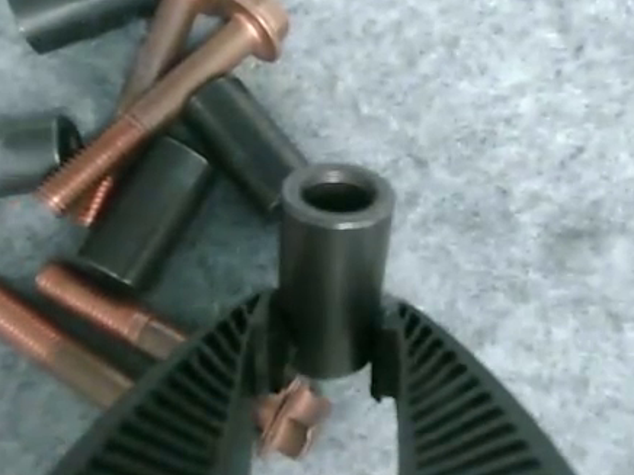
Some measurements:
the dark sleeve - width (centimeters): 1.8
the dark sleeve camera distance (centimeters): 10.5
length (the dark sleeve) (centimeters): 4.1
